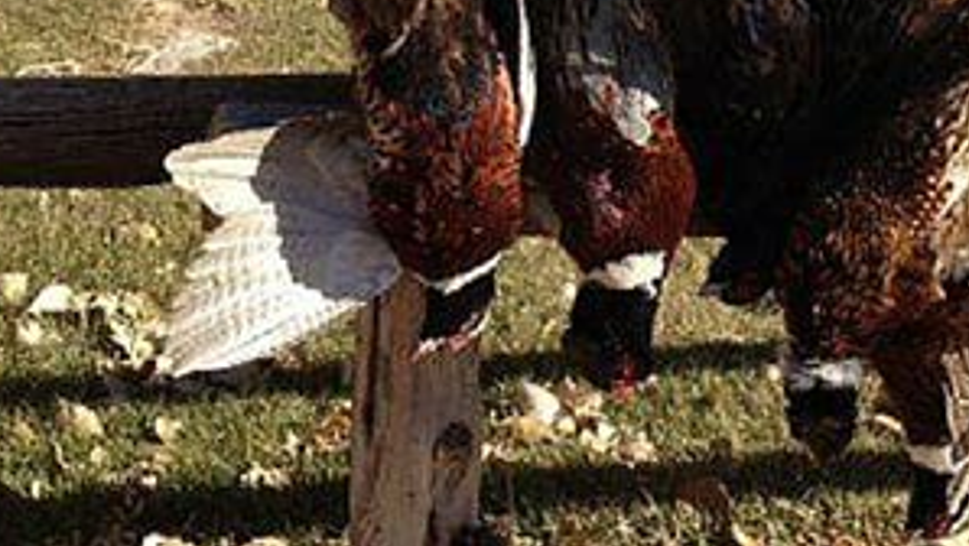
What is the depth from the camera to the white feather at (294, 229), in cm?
189.8
